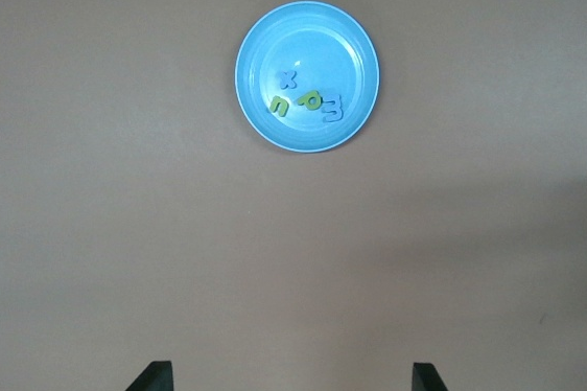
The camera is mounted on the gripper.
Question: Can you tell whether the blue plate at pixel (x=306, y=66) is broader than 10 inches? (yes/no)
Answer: No.

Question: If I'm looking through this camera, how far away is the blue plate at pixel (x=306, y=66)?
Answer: 572 millimeters.

